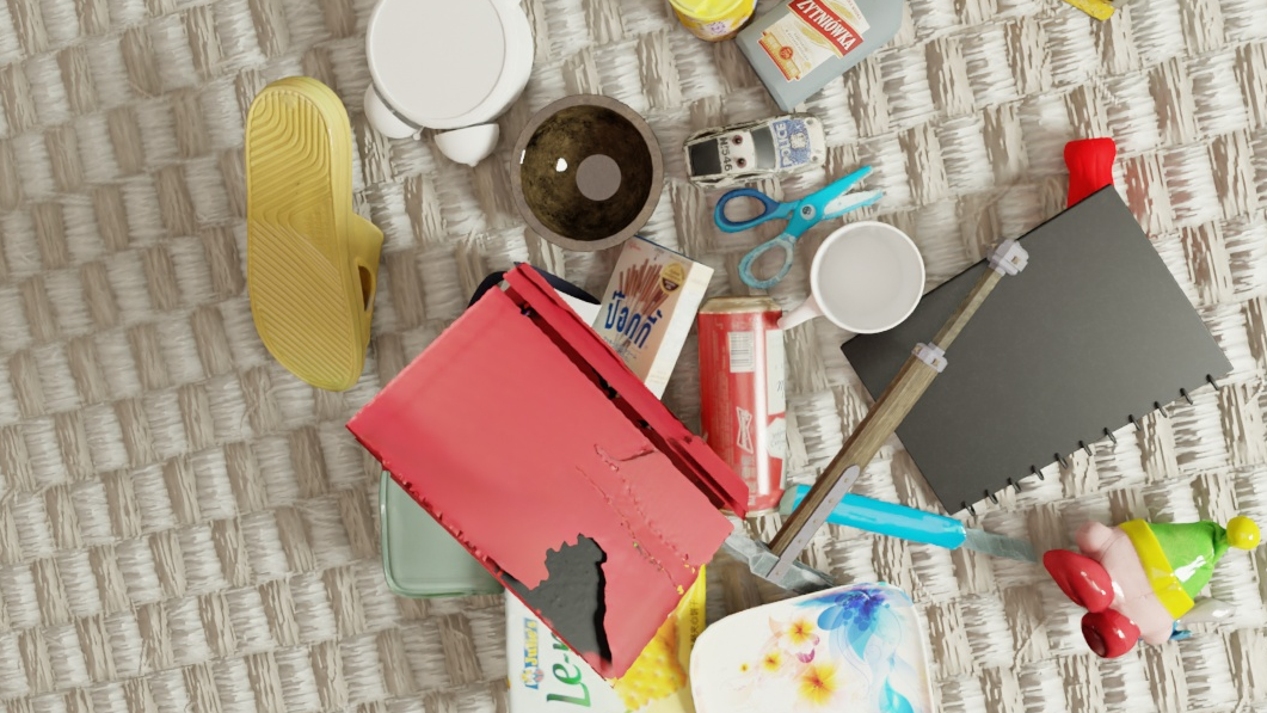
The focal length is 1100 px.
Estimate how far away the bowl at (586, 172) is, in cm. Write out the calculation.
Edges: (586, 93), (586, 251)
True span ≈ 12.6 cm
Span in the image = 251 − 93 = 158 px
Distance = focal length × true span / span in the image = 1100 × 12.6 / 158 = 87.7 cm
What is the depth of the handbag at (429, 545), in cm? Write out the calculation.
Edges: (381, 473), (501, 592)
True span ≈ 14.0 cm
Span in the image = √((501 − 381)² + (592 − 473)²) = 169 px
Distance = focal length × true span / span in the image = 1100 × 14.0 / 169 = 91.1 cm
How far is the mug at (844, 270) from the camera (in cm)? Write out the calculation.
Edges: (779, 326), (917, 247)
True span ≈ 12.1 cm
Span in the image = √((917 − 779)² + (326 − 247)²) = 159 px
Distance = focal length × true span / span in the image = 1100 × 12.1 / 159 = 83.7 cm
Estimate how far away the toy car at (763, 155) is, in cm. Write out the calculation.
Edges: (685, 163), (825, 138)
True span ≈ 11.2 cm
Span in the image = √((825 − 685)² + (163 − 138)²) = 142 px
Distance = focal length × true span / span in the image = 1100 × 11.2 / 142 = 86.8 cm
